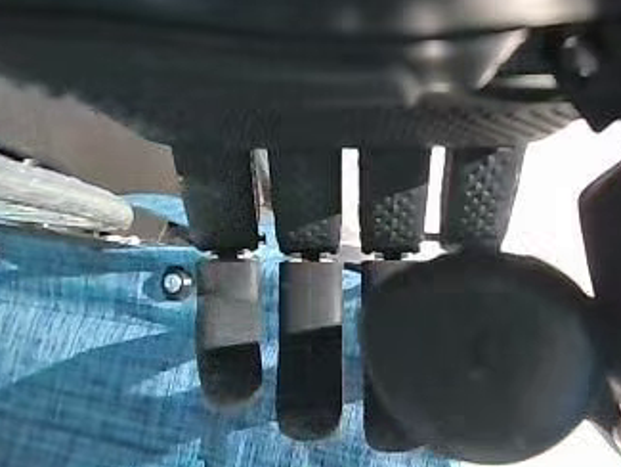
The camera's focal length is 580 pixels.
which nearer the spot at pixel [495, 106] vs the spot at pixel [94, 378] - the spot at pixel [495, 106]
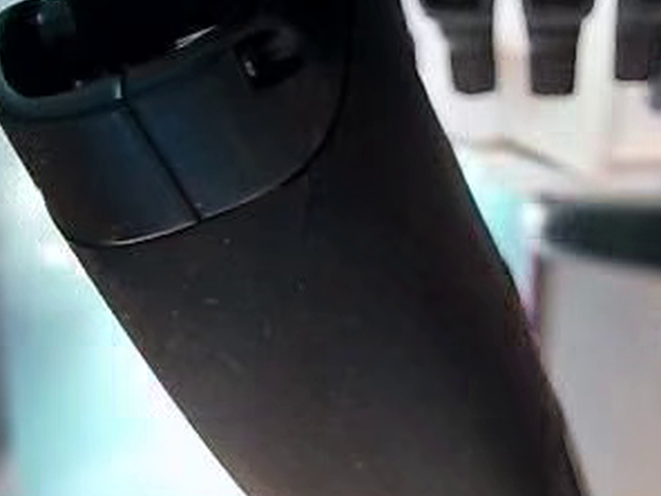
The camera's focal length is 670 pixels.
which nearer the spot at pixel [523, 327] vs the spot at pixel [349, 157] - the spot at pixel [349, 157]
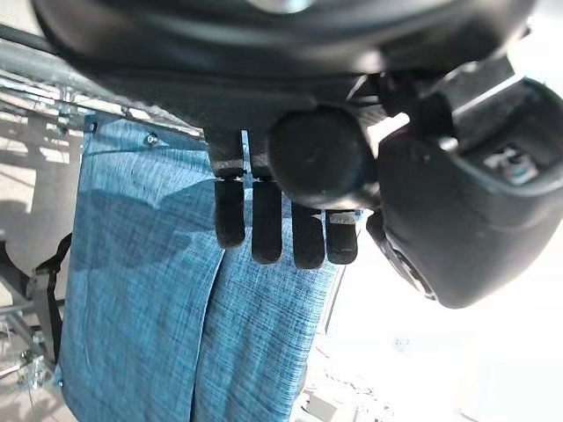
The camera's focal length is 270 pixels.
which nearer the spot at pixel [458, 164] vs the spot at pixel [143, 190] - the spot at pixel [458, 164]
